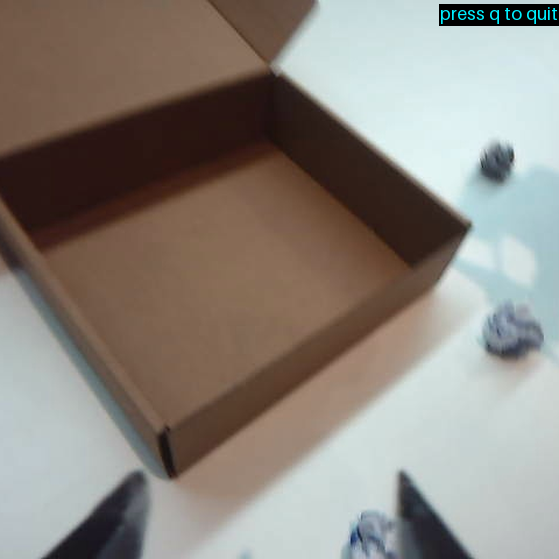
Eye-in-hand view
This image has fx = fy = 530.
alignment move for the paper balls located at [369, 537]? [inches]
1.2 in to the right / 5.9 in down

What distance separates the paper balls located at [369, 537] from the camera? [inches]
roughly 9.9 in

